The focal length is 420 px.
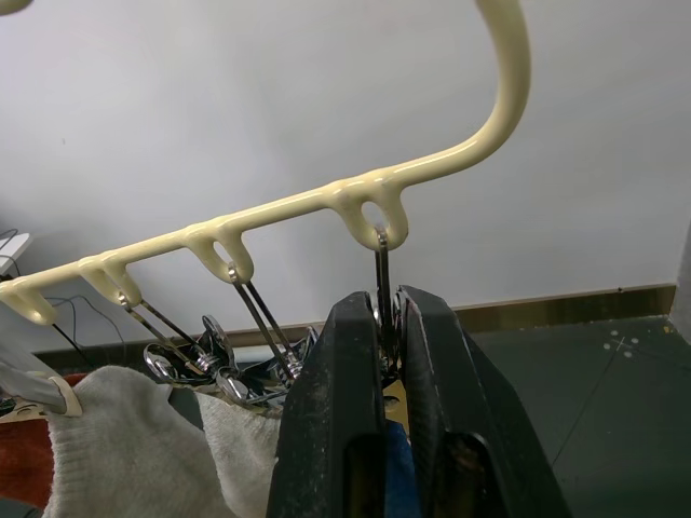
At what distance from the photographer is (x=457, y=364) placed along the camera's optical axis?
2.76 inches

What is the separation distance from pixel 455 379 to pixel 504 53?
5.9cm

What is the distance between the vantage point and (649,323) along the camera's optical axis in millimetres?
990

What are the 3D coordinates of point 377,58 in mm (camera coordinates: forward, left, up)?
(700, -58, 337)

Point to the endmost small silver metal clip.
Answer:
(382, 283)

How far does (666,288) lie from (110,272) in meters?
1.13

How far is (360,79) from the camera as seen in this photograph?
2.374 ft

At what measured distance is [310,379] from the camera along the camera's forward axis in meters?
0.07

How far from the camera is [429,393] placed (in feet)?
0.22

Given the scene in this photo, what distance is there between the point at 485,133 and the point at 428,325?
0.04 metres

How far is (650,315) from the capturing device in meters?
0.98

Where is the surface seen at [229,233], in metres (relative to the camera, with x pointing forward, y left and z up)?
(0.117, 0.031, 0.007)

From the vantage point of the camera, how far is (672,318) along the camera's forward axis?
3.107 ft

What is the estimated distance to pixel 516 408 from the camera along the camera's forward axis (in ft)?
0.21

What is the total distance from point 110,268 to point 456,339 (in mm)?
110
